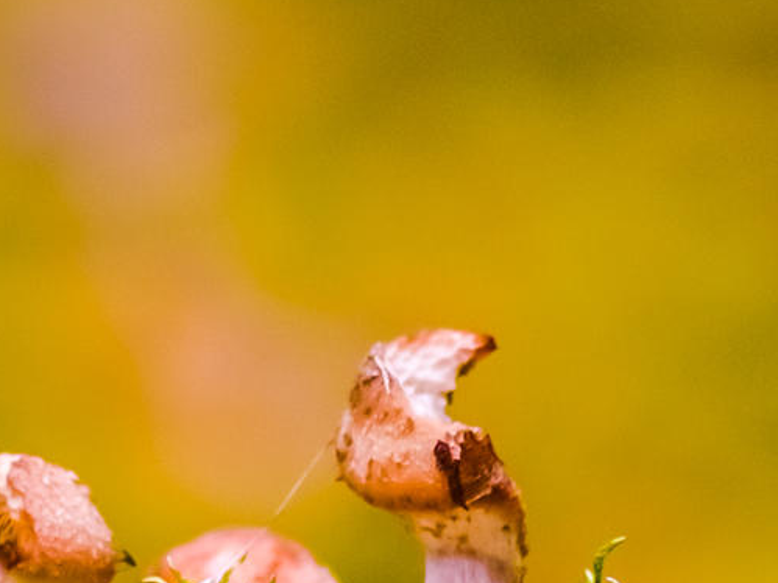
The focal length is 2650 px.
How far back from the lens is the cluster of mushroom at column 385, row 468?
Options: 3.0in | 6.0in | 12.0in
12.0in
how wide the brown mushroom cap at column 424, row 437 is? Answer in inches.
0.9in.
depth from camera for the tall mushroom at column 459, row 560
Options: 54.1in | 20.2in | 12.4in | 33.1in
12.4in
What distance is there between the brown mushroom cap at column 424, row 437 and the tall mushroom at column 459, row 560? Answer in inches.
0.7in.
